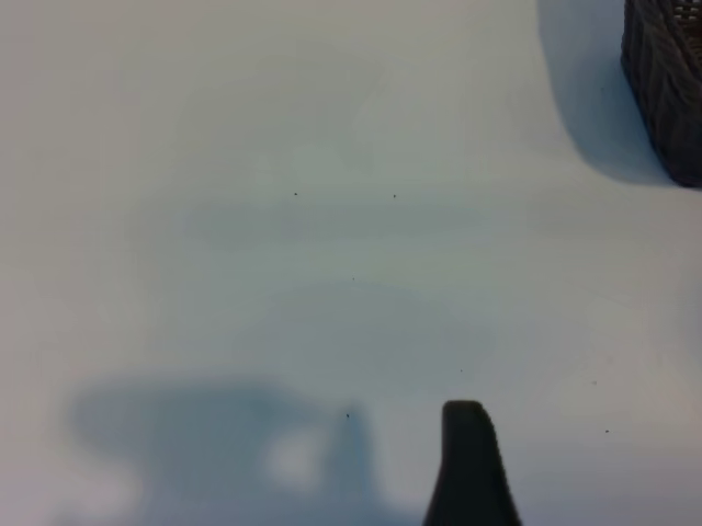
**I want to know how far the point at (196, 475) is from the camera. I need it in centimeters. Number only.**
28

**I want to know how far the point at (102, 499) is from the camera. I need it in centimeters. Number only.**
27

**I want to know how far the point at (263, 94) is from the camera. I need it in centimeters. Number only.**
40

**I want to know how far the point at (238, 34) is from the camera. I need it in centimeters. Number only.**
43

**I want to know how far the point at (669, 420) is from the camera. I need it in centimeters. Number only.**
30

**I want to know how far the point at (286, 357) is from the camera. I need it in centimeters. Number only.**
31

